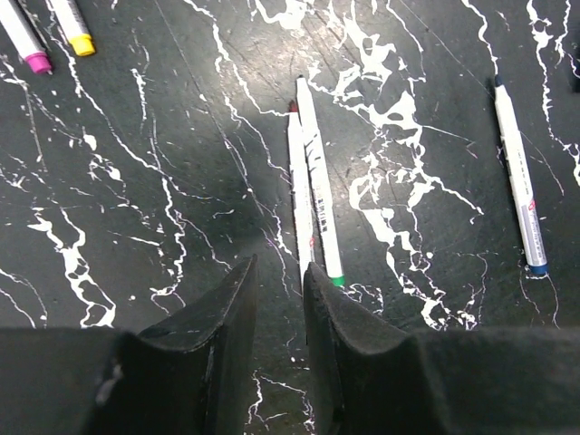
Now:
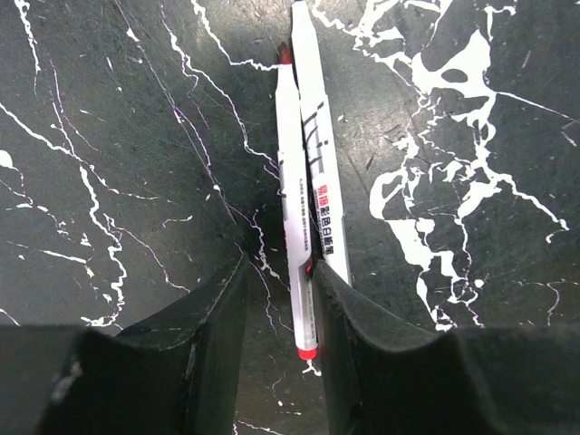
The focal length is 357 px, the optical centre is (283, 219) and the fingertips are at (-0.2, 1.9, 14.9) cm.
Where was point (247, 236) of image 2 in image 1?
[270, 223]
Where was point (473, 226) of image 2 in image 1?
[419, 213]
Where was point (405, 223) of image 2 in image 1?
[374, 212]
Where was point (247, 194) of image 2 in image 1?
[270, 193]
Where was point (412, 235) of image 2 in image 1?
[380, 220]
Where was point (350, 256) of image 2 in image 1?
[338, 236]
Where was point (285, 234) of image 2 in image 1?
[295, 219]
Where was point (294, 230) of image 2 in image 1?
[301, 216]
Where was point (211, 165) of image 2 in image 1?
[247, 175]
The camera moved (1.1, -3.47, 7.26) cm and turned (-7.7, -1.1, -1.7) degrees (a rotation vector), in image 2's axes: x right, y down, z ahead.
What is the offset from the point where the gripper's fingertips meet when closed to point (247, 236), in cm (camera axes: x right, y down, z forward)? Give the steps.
In image 1: (270, 223)
Lens distortion: small
With the camera's turn undone = (270, 223) rotated by (7.7, 1.1, 1.7) degrees = (277, 175)
Disparity in y = 175 - 236 = -61 px
Pixels from centre = 175 - 219 = -44 px
Depth = (focal length · move down - pixels from centre · move ahead) / disparity = (357 · (-3.47) - (-44) · 7.26) / (-61) = (-1238.79 - (-319.44)) / (-61) = -919.35 / (-61) = 15.1 cm
Right of the camera = (x - centre x) · depth / focal length = (247 - 283) · 15.1 / 357 = -1.5 cm
Down from the camera = (y - centre y) · depth / focal length = (236 - 219) · 15.1 / 357 = 0.7 cm
From the fingertips = (right, down, depth) - fingertips = (-1.5, 0.7, 15.1) - (-0.2, 1.9, 14.9) = (-1.3, -1.2, 0.2) cm
Would the fingertips close on that exact spot? maybe
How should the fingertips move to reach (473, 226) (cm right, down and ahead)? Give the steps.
In image 1: (419, 213)
Lens distortion: small
With the camera's turn undone = (419, 213) rotated by (7.7, 1.1, 1.7) degrees = (429, 169)
Disparity in y = 169 - 226 = -57 px
Pixels from centre = 169 - 219 = -50 px
Depth = (focal length · move down - pixels from centre · move ahead) / disparity = (357 · (-3.47) - (-50) · 7.26) / (-57) = (-1238.79 - (-363)) / (-57) = -875.79 / (-57) = 15.4 cm
Right of the camera = (x - centre x) · depth / focal length = (473 - 283) · 15.4 / 357 = 8.2 cm
Down from the camera = (y - centre y) · depth / focal length = (226 - 219) · 15.4 / 357 = 0.3 cm
From the fingertips = (right, down, depth) - fingertips = (8.2, 0.3, 15.4) - (-0.2, 1.9, 14.9) = (8.4, -1.6, 0.5) cm
Would the fingertips close on that exact spot? no
